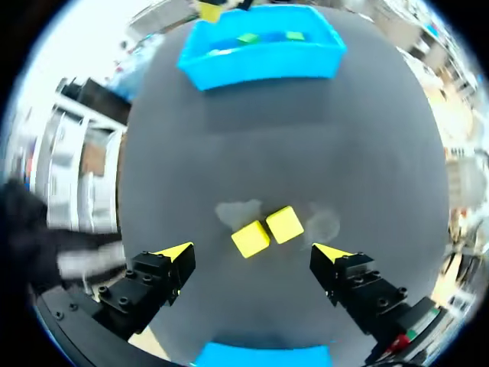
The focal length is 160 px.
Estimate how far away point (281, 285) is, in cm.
18.4
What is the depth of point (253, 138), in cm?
20.7
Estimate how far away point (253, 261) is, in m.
0.193
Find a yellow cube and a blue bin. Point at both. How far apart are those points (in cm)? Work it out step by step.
Yellow cube: pixel (252, 238), depth ≈ 16.7 cm
Blue bin: pixel (215, 60), depth ≈ 15.9 cm
Difference in the image plane ≈ 22.6 cm
Depth difference = 16.7 - 15.9 = 0.8 cm
Straight-line distance = sqrt(difference in the image plane^2 + depth difference^2) = sqrt(22.6^2 + 0.8^2) = 22.6 cm
